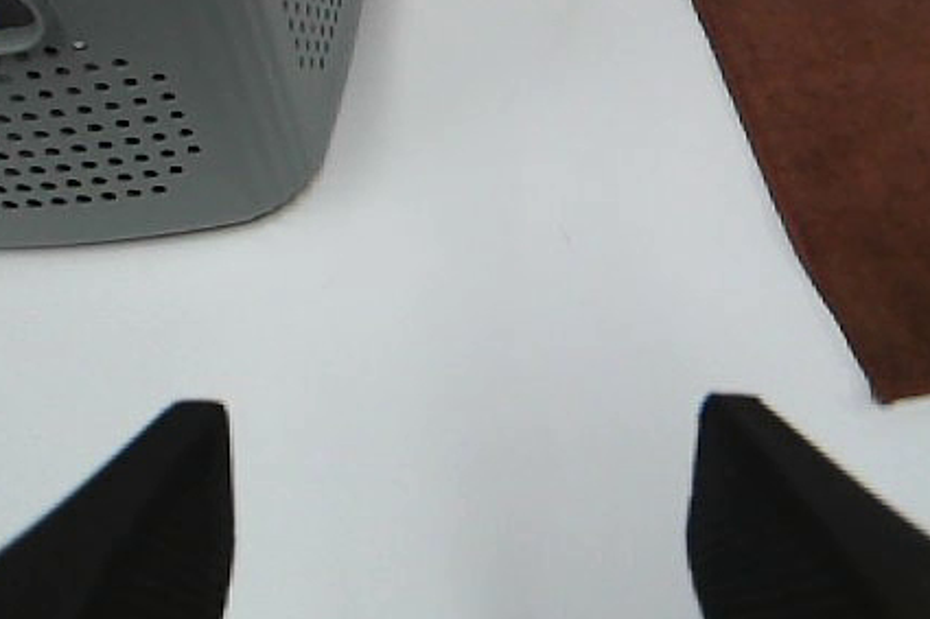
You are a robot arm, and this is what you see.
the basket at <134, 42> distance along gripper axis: 276 mm.
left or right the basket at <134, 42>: Left.
